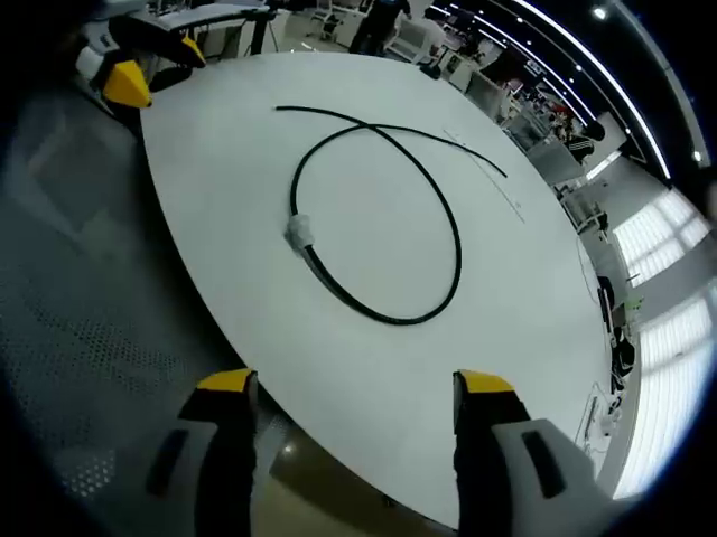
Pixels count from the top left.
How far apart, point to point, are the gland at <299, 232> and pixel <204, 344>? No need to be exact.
0.13 metres.
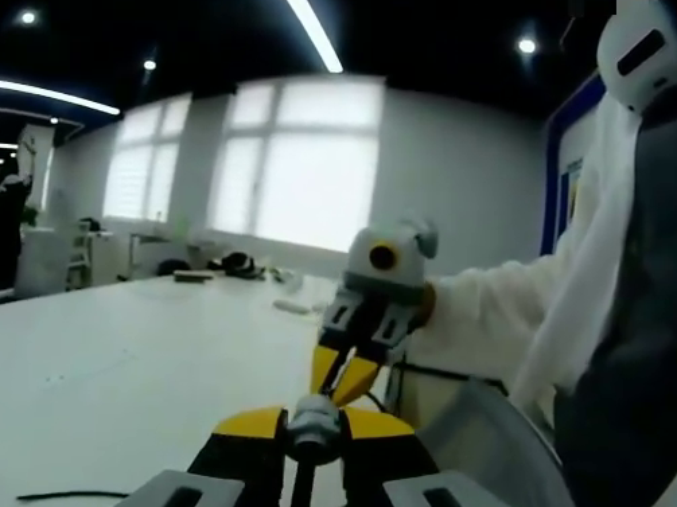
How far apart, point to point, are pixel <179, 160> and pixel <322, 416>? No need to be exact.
3.57 metres.
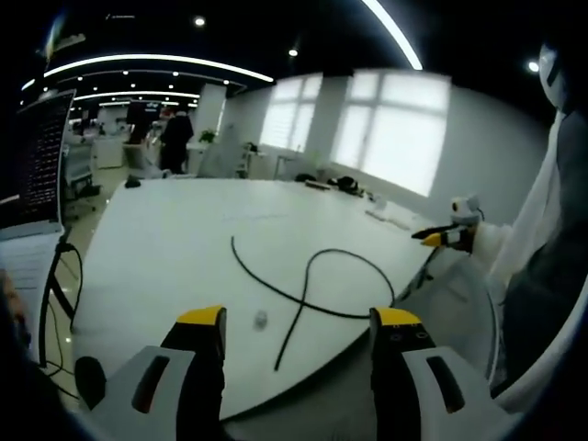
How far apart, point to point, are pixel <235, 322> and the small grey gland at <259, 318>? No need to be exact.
0.05 metres.
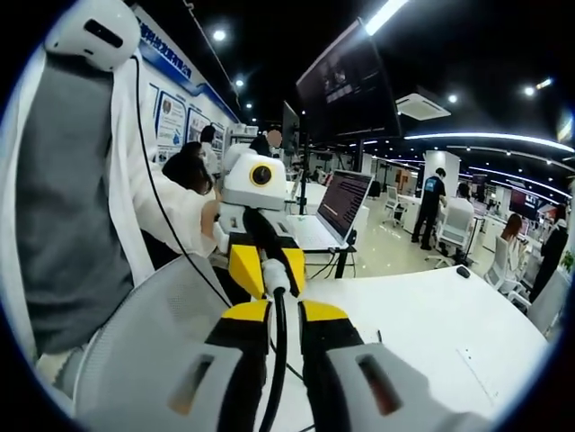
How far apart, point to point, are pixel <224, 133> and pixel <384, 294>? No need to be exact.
3.88 metres.
